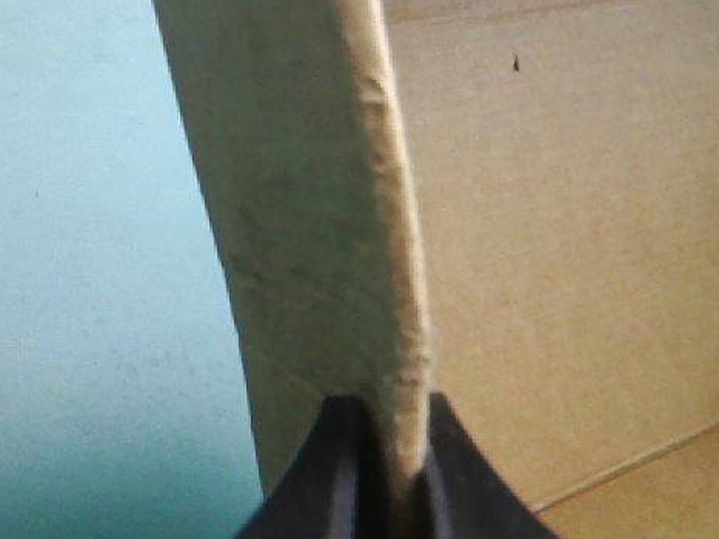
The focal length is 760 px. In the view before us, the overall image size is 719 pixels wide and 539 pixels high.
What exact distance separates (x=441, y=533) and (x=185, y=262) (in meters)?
0.356

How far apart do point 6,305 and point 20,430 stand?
59 millimetres

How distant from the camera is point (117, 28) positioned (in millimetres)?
468

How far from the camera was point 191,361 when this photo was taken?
0.392m

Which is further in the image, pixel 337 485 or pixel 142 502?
pixel 142 502

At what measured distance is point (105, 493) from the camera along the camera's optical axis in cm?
34.2

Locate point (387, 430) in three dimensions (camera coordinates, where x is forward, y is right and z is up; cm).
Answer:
(9.9, 0.4, -2.1)

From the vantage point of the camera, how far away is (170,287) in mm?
406

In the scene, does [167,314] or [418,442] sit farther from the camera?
[167,314]

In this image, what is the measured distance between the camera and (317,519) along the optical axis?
0.082 metres

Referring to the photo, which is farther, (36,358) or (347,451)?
(36,358)

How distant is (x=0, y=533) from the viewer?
314 millimetres

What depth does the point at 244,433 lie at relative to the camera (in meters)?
0.391

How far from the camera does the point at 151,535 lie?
13.56 inches

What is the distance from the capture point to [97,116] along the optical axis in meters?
0.431

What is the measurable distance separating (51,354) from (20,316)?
0.023m

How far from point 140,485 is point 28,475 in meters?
0.048

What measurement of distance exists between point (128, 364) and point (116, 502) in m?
0.065

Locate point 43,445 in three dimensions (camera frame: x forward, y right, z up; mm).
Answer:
(337, -136, -76)

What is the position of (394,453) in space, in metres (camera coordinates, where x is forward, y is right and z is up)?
(0.098, 0.005, -0.023)

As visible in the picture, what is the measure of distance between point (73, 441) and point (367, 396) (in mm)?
277
